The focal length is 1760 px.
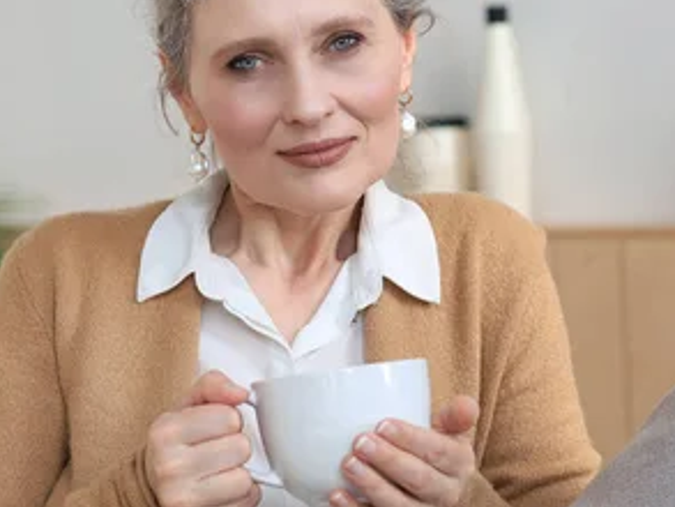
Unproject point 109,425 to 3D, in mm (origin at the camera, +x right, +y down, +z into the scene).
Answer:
(-186, 140, 1431)

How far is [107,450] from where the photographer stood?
1425 millimetres

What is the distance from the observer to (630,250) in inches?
98.3

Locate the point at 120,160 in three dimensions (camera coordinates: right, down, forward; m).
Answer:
(-0.38, -0.16, 3.07)

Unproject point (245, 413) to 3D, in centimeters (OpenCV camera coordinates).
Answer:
(-8, 13, 144)

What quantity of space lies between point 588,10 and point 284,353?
1293mm

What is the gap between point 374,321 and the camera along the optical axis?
143cm

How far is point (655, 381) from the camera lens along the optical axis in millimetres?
2474

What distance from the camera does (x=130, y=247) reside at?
1.51m

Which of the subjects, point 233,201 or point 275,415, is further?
point 233,201

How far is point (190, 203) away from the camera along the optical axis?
1.55m

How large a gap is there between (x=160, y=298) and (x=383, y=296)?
19 cm

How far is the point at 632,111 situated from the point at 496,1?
268 mm

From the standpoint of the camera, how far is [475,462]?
4.42ft

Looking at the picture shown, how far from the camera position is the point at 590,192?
2605mm

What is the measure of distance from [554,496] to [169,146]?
67.1 inches

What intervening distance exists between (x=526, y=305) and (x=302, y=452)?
385 mm

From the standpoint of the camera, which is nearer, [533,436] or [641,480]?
[641,480]

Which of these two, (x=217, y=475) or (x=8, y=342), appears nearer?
(x=217, y=475)

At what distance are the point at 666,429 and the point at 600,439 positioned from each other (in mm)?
1399

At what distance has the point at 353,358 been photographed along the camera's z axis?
1.45 meters
